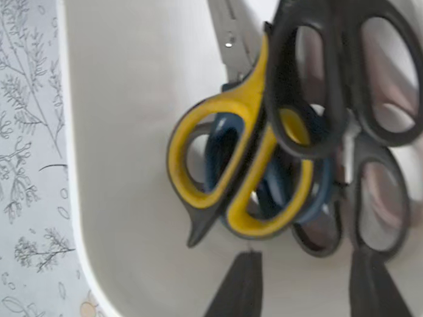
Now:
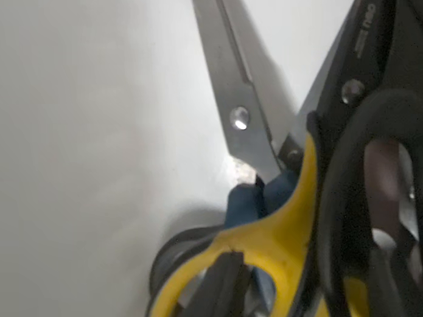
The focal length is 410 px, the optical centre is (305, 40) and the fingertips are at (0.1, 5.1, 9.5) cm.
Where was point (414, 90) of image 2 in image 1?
out of view
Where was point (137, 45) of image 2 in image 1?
[167, 9]
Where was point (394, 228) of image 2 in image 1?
[322, 99]
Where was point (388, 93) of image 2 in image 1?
out of view
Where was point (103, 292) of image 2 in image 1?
[142, 156]
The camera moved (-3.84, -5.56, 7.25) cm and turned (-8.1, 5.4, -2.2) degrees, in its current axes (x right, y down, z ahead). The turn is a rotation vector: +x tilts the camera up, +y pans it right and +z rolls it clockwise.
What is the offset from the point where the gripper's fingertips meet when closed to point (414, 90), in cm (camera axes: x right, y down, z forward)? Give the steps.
Same point in image 1: out of view, so can't triangulate
Estimated depth ≈ 10.8 cm
Right of the camera = (x - centre x) · depth / focal length = (414 - 305) · 10.8 / 410 = 2.9 cm
Down from the camera = (y - centre y) · depth / focal length = (90 - 40) · 10.8 / 410 = 1.3 cm
From the fingertips = (right, down, depth) - fingertips = (2.9, 1.3, 10.8) - (0.1, 5.1, 9.5) = (2.8, -3.8, 1.3) cm
Would closing now pinch that exact spot? no
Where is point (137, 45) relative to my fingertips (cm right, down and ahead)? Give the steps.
Same point in image 1: (167, 9)
Lens distortion: small
Corrected for the turn = (167, 9) rotated by (8.1, -5.4, 2.2) degrees = (121, -59)
Disparity in y = -59 - 45 = -104 px
Pixels from centre = -59 - 40 = -99 px
Depth = (focal length · move down - pixels from centre · move ahead) / disparity = (410 · (-5.56) - (-99) · 7.25) / (-104) = (-2279.6 - (-717.75)) / (-104) = -1561.85 / (-104) = 15.0 cm
Right of the camera = (x - centre x) · depth / focal length = (137 - 305) · 15.0 / 410 = -6.1 cm
Down from the camera = (y - centre y) · depth / focal length = (45 - 40) · 15.0 / 410 = 0.2 cm
From the fingertips = (right, down, depth) - fingertips = (-6.1, 0.2, 15.0) - (0.1, 5.1, 9.5) = (-6.2, -4.9, 5.5) cm
Would closing now pinch that exact spot? no
